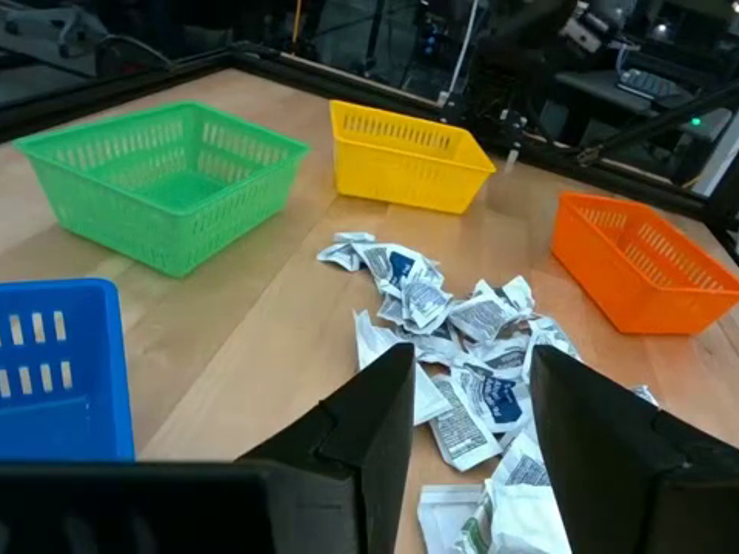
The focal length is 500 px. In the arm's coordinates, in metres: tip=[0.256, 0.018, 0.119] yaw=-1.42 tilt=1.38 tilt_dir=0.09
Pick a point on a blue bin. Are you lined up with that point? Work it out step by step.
Blue bin: at (25, 362)
Going straight down, the gripper lands: below the picture
Error right in the picture ≈ -0.147 m
Error up in the picture ≈ 0.071 m
Picture right, in the arm's axes = (cos(yaw), sin(yaw)) = (cos(-1.42), sin(-1.42)) = (0.150, -0.989)
Picture up, in the arm's axes = (-sin(yaw), cos(yaw)) = (0.989, 0.150)
Move = error right × picture right + error up × picture up = -0.147 × (0.150, -0.989) + 0.071 × (0.989, 0.150) = (0.048, 0.156) m
New position = tip + move = (0.256, 0.018) + (0.048, 0.156) = (0.304, 0.174) m
Distance to move = √(0.048² + 0.156²) = 0.163 m
Lined up (within 0.02 m)? 0.163 ≥ 0.02, so no
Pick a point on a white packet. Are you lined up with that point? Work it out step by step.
White packet: at (464, 437)
Going straight down, the gripper lands: below the picture
Error right in the picture ≈ 0.046 m
Error up in the picture ≈ 0.090 m
Picture right, in the arm's axes = (cos(yaw), sin(yaw)) = (cos(-1.42), sin(-1.42)) = (0.150, -0.989)
Picture up, in the arm's axes = (-sin(yaw), cos(yaw)) = (0.989, 0.150)
Move = error right × picture right + error up × picture up = 0.046 × (0.150, -0.989) + 0.090 × (0.989, 0.150) = (0.096, -0.032) m
New position = tip + move = (0.256, 0.018) + (0.096, -0.032) = (0.352, -0.014) m
Distance to move = √(0.096² + (-0.032)²) = 0.101 m
Lined up (within 0.02 m)? 0.101 ≥ 0.02, so no
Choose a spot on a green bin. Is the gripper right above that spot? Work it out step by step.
Green bin: at (165, 177)
Going straight down, the gripper lands: below the picture
Error right in the picture ≈ -0.190 m
Error up in the picture ≈ 0.300 m
Picture right, in the arm's axes = (cos(yaw), sin(yaw)) = (cos(-1.42), sin(-1.42)) = (0.150, -0.989)
Picture up, in the arm's axes = (-sin(yaw), cos(yaw)) = (0.989, 0.150)
Move = error right × picture right + error up × picture up = -0.190 × (0.150, -0.989) + 0.300 × (0.989, 0.150) = (0.268, 0.233) m
New position = tip + move = (0.256, 0.018) + (0.268, 0.233) = (0.524, 0.251) m
Distance to move = √(0.268² + 0.233²) = 0.355 m
Lined up (within 0.02 m)? 0.355 ≥ 0.02, so no
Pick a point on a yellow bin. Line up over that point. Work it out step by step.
Yellow bin: at (411, 162)
Going straight down, the gripper lands: below the picture
Error right in the picture ≈ -0.002 m
Error up in the picture ≈ 0.325 m
Picture right, in the arm's axes = (cos(yaw), sin(yaw)) = (cos(-1.42), sin(-1.42)) = (0.150, -0.989)
Picture up, in the arm's axes = (-sin(yaw), cos(yaw)) = (0.989, 0.150)
Move = error right × picture right + error up × picture up = -0.002 × (0.150, -0.989) + 0.325 × (0.989, 0.150) = (0.321, 0.051) m
New position = tip + move = (0.256, 0.018) + (0.321, 0.051) = (0.577, 0.069) m
Distance to move = √(0.321² + 0.051²) = 0.325 m
Lined up before the move (within 0.02 m)? 0.325 ≥ 0.02, so no
